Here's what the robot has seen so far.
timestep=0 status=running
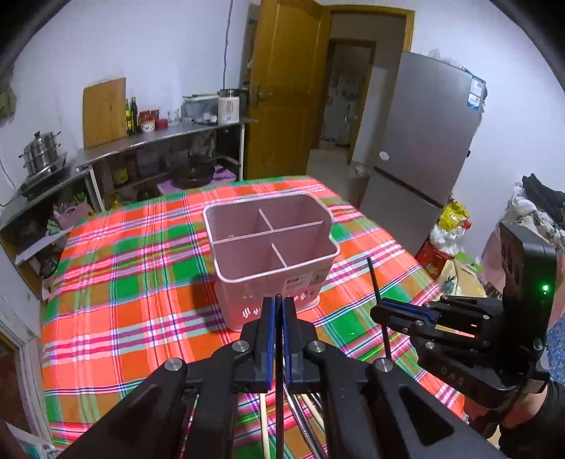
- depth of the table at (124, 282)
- 29.2 centimeters.
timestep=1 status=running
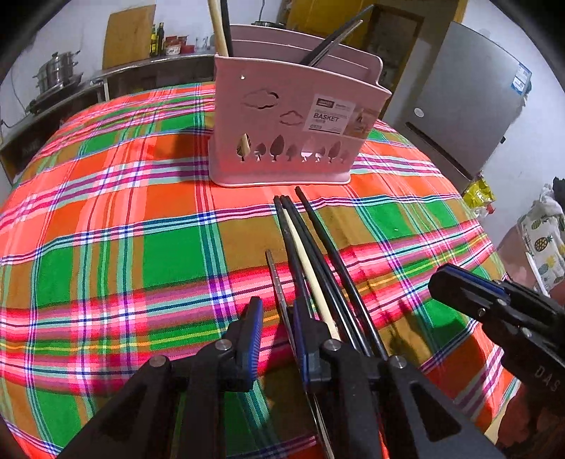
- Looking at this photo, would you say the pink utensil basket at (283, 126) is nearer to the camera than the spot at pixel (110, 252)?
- No.
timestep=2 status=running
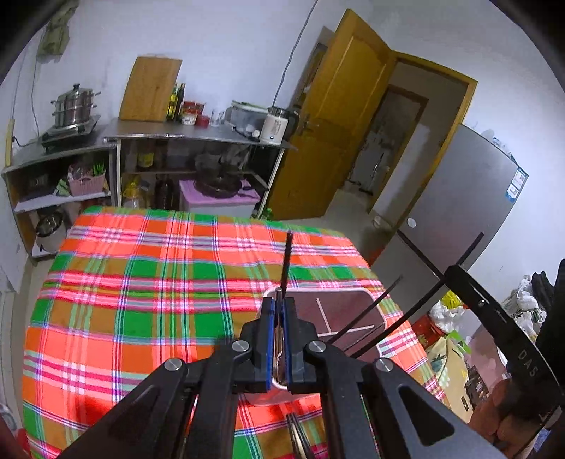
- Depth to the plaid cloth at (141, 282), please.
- 29.4 centimeters.
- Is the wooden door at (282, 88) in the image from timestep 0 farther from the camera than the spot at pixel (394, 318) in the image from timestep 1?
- Yes.
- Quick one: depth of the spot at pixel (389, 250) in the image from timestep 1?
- 17.2 centimeters.
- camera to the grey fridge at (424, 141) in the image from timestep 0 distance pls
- 84.9 centimeters.
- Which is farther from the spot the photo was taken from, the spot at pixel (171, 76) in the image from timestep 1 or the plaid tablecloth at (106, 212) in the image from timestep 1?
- The spot at pixel (171, 76) in the image from timestep 1.
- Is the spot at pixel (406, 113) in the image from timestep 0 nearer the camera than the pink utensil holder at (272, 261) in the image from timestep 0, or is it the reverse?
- The pink utensil holder at (272, 261) in the image from timestep 0.
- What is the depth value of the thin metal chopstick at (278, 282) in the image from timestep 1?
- 13.8 centimeters.
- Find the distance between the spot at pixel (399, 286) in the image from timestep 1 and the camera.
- 15.4 centimeters.
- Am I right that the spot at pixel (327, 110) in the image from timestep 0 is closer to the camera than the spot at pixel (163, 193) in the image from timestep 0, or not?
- No.
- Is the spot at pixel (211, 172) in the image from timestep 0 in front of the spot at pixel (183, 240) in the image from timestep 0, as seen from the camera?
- No.
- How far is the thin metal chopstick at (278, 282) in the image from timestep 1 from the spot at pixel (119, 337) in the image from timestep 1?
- 10.8 centimeters.
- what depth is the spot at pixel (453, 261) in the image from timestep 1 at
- 18.8 centimeters.
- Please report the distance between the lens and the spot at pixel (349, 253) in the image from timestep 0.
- 41.5 centimeters.
